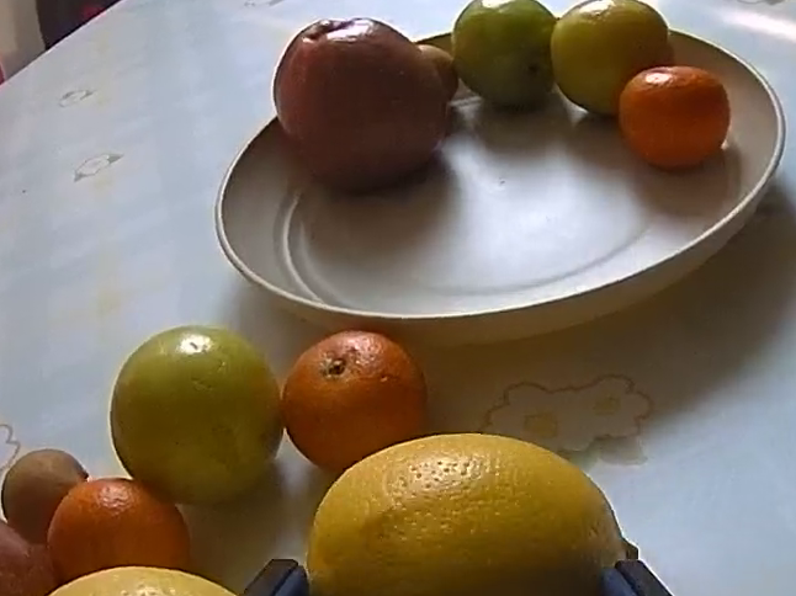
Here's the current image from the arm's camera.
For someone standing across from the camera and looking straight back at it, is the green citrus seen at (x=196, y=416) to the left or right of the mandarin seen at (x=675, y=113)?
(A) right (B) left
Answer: A
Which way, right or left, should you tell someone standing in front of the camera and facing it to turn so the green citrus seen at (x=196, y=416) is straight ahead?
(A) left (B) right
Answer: B
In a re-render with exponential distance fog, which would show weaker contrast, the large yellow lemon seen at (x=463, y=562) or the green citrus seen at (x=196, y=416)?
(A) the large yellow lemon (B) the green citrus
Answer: B
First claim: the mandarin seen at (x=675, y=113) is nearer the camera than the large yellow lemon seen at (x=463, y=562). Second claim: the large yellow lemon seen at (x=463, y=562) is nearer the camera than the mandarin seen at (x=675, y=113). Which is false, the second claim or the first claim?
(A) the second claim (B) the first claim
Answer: B
